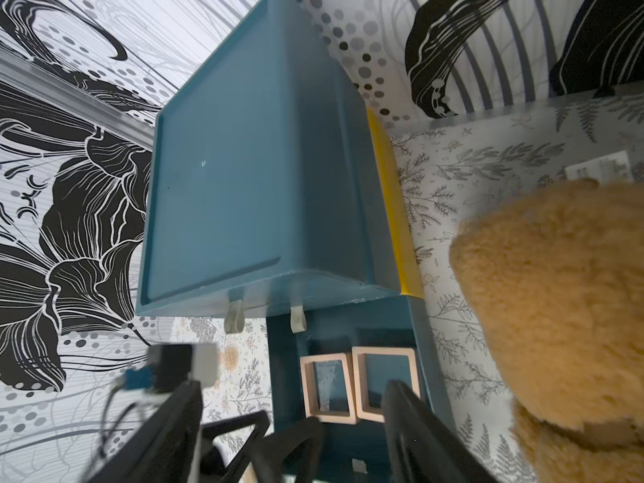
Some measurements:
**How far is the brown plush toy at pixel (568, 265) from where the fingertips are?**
around 14.8cm

